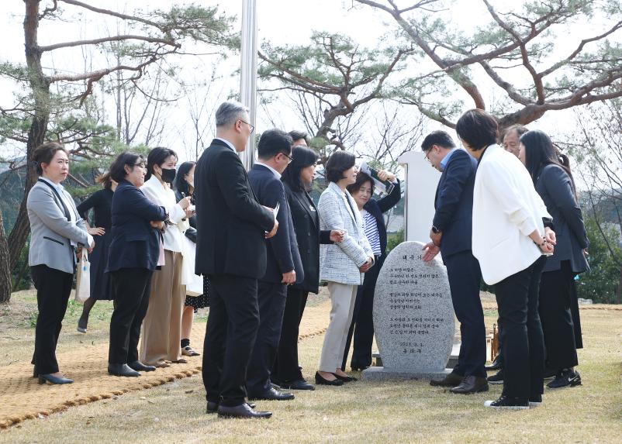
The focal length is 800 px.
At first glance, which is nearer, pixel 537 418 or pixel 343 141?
pixel 537 418

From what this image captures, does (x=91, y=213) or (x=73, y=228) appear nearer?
(x=73, y=228)

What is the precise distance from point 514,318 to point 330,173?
221 cm

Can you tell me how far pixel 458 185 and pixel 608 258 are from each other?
1556 centimetres

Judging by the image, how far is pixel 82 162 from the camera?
15734mm

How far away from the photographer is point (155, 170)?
23.9ft

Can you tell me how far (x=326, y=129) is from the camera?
19031 mm

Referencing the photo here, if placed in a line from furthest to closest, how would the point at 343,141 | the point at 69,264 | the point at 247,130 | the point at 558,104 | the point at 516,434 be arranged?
1. the point at 343,141
2. the point at 558,104
3. the point at 69,264
4. the point at 247,130
5. the point at 516,434

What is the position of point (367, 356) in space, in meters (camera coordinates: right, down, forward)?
(0.51, 1.22, 7.28)

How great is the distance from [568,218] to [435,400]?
170 cm

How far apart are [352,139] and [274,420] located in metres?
22.5

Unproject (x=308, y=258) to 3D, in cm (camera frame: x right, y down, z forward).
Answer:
(-2, 27, 593)

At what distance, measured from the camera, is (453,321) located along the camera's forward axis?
6.61 meters

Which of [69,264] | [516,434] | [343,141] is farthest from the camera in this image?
[343,141]

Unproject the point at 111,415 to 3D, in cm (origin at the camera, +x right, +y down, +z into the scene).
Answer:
(-122, 119, 492)

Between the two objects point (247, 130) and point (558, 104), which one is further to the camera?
point (558, 104)

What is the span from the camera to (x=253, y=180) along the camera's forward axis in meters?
5.32

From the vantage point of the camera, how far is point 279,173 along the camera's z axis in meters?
5.47

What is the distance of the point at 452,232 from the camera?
19.4ft

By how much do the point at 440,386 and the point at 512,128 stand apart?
89.3 inches

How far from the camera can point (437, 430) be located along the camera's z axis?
426cm

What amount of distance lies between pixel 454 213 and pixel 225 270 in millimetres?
2103

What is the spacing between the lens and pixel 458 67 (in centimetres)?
1530
